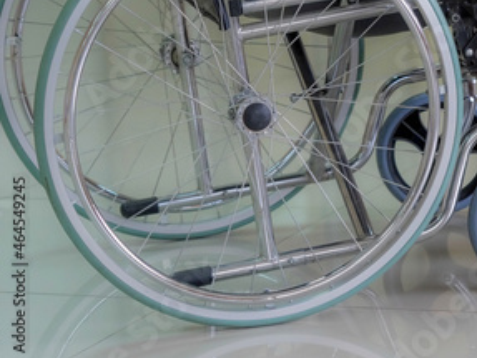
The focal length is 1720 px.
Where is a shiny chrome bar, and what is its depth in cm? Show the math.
Location: (290, 260)
Edge pixels: (213, 275), (371, 242)
Size in the image = sqrt((371 - 213)^2 + (275 - 242)^2) = 161 px
Real size ≈ 22.1 cm
Distance = focal length * real size / size in the image = 1720 * 22.1 / 161 = 236.1 cm
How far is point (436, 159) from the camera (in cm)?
229.3
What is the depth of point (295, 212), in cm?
296.3
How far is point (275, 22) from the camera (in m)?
2.295
